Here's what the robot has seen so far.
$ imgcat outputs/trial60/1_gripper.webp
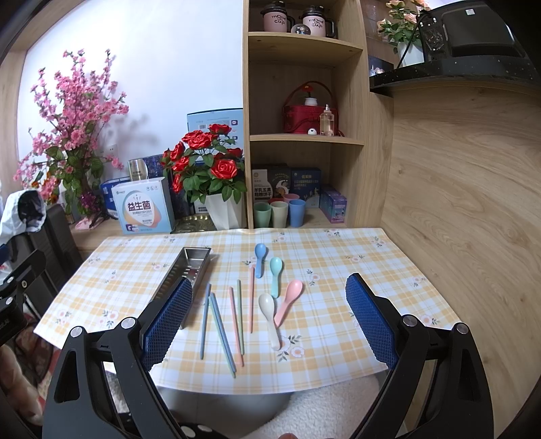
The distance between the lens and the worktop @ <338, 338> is 15 in.
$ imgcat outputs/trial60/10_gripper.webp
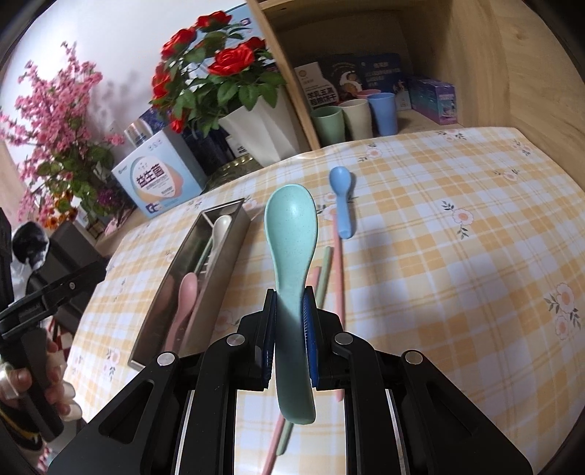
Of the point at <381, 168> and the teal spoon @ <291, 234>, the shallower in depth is the teal spoon @ <291, 234>.
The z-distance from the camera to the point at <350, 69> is 18 in.
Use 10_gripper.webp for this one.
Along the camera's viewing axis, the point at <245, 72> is 13 in out.
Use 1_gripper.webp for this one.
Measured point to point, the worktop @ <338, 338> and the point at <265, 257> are 14 in apart.
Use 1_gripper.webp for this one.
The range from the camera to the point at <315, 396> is 10 in.
